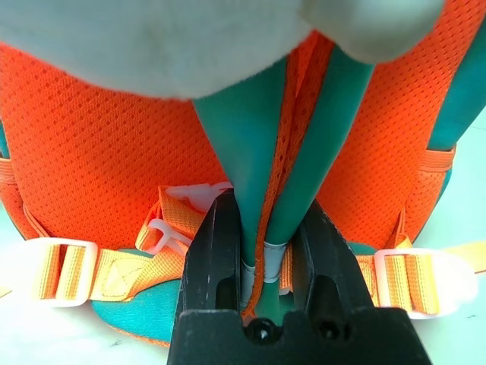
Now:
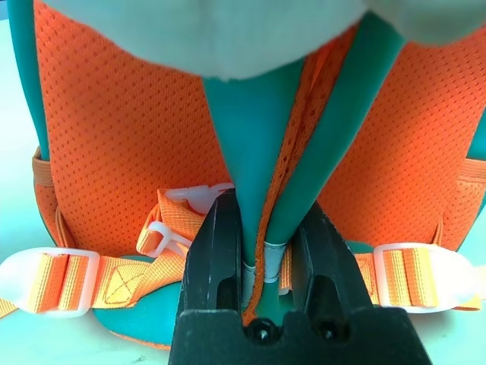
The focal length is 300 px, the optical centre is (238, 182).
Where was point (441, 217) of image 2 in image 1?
[403, 206]
